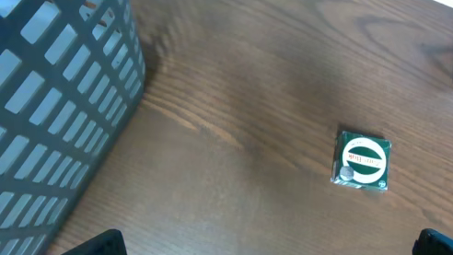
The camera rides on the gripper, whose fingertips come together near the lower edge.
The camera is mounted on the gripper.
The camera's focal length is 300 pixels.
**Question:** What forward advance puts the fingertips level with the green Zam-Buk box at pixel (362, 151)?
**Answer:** 0.254 m

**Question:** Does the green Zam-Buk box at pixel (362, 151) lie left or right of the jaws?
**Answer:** right

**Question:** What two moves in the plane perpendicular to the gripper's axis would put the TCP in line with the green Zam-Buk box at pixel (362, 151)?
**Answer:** 0.117 m right and 0.100 m down

